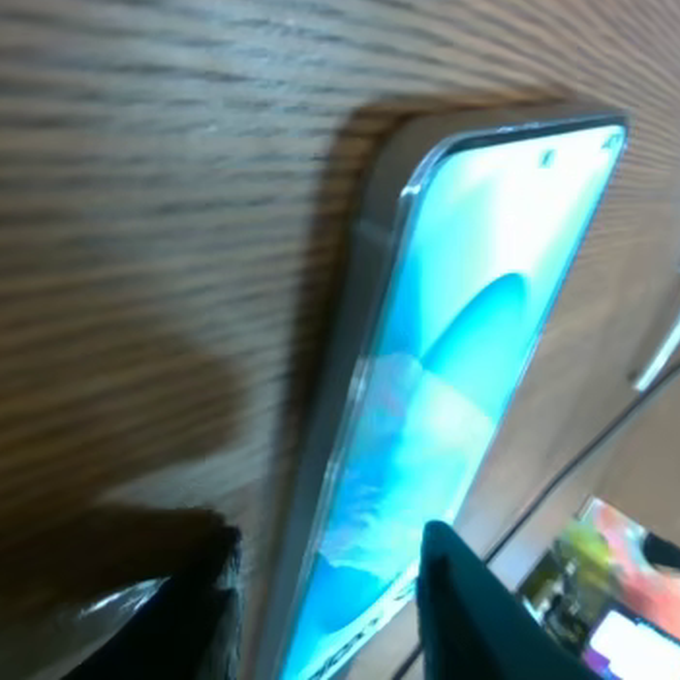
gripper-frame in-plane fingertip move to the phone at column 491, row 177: Right 23 mm; up 54 mm
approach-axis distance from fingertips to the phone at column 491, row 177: 15 mm
